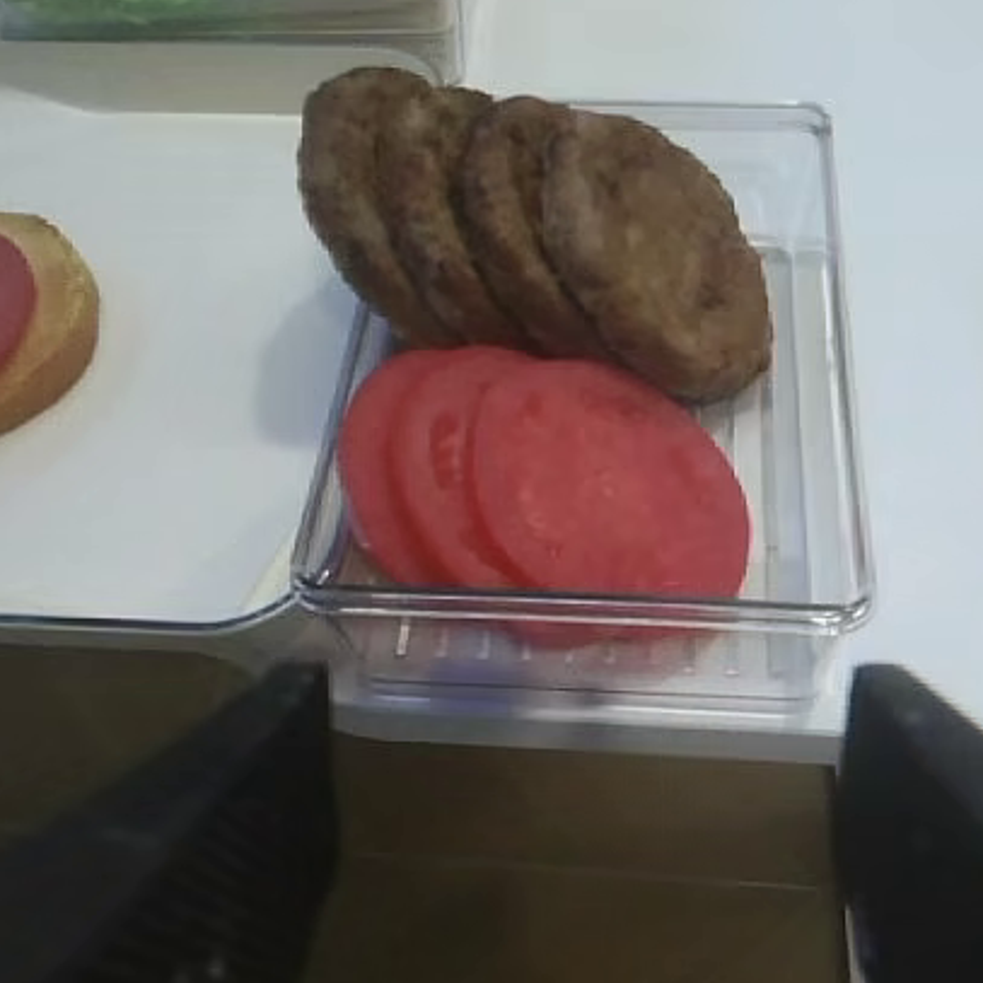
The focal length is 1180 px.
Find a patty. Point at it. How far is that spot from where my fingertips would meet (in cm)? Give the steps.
Where the fingertips would meet: at (586, 748), depth ~ 12.2 cm
Patty: at (646, 242), depth ~ 33.9 cm
Forward = object depth - fingertip depth = 33.9 - 12.2 = 21.7 cm
Right of the fingertips ~ 1.6 cm
Down from the fingertips ~ -10.1 cm
Straight-line distance = sqrt(forward**2 + right**2 + down**2) = sqrt(21.7**2 + 1.6**2 + (-10.1)**2) = 24.0 cm
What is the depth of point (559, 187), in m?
0.324
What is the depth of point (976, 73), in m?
0.475
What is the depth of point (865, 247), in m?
0.411
